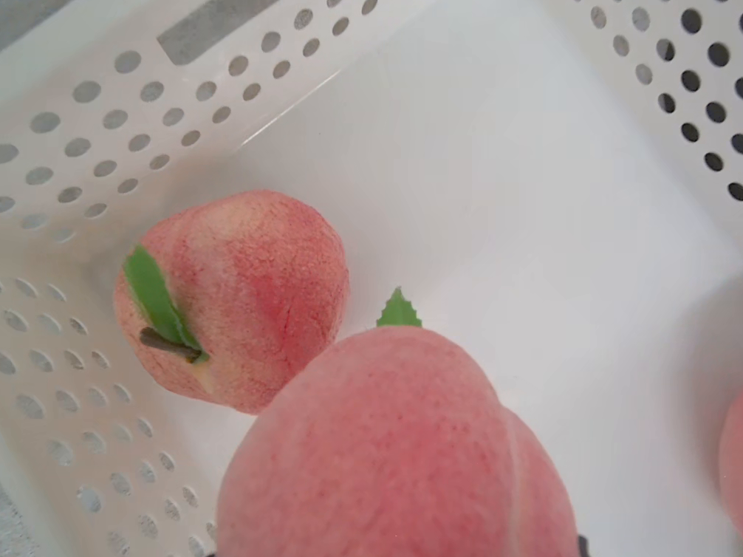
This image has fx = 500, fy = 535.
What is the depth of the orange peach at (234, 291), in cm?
15.1
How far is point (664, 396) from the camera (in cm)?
20.2
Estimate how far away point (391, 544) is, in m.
0.07
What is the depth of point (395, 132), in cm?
20.9
